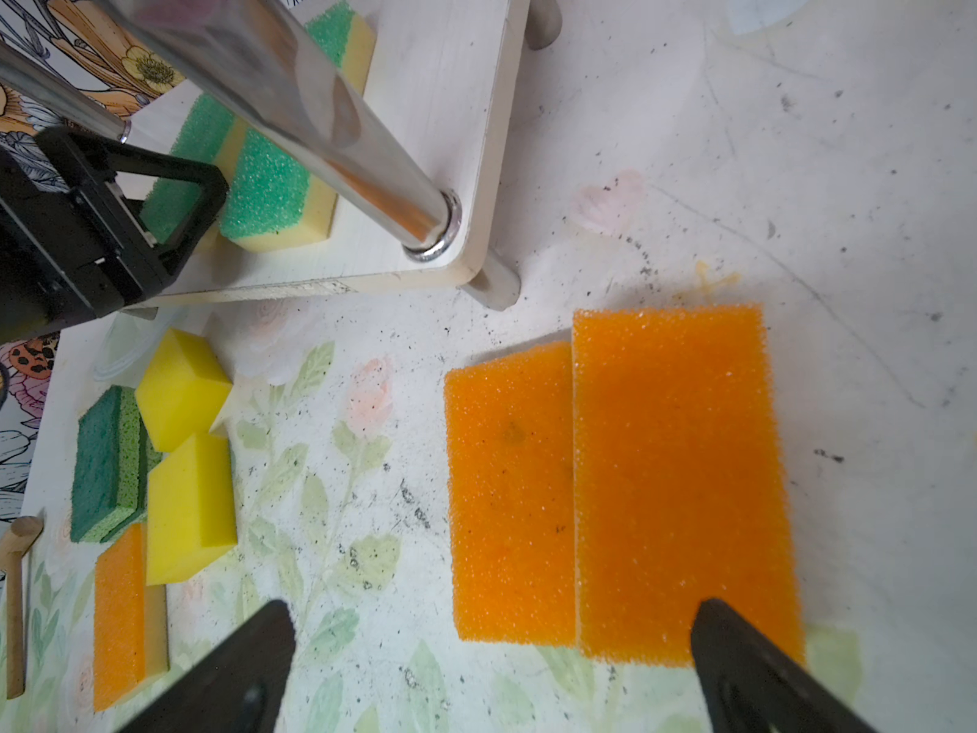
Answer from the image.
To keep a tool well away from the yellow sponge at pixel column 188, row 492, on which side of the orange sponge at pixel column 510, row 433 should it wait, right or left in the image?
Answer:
Right
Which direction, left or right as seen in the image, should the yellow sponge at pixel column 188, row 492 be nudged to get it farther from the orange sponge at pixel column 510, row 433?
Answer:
Left
